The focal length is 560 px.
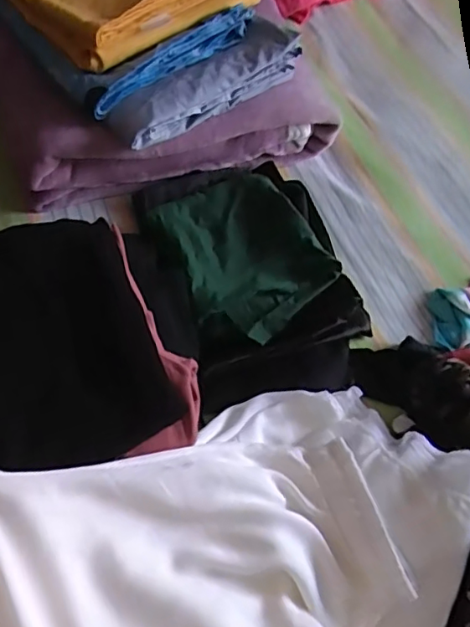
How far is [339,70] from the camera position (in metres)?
1.11

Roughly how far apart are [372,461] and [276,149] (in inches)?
19.40

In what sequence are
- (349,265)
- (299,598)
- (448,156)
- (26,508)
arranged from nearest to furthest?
(26,508) → (299,598) → (349,265) → (448,156)

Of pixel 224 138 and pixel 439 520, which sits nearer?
pixel 439 520

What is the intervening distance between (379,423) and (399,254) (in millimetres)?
295

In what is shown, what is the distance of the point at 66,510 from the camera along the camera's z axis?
0.51 m

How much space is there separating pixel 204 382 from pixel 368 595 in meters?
0.28

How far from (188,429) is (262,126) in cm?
45.8

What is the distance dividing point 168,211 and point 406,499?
1.539 feet

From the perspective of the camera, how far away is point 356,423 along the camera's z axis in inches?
26.70

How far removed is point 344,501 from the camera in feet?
2.00

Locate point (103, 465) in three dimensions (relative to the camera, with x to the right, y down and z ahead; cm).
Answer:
(-12.7, 14.4, 54.0)

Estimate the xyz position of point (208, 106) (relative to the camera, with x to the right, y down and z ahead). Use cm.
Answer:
(-3.7, -29.1, 75.7)

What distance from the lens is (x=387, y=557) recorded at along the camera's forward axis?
0.58 metres

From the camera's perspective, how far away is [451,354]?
0.75 metres

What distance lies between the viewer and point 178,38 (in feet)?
2.46

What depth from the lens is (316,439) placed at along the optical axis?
2.202ft

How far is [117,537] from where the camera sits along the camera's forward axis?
20.55 inches

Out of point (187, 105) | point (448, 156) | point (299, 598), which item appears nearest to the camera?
point (299, 598)

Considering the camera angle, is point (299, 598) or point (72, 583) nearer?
point (72, 583)

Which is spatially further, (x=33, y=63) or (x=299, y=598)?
(x=33, y=63)

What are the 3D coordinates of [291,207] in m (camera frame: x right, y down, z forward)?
(0.080, -0.154, 0.799)

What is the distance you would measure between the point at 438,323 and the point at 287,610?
1.428 ft
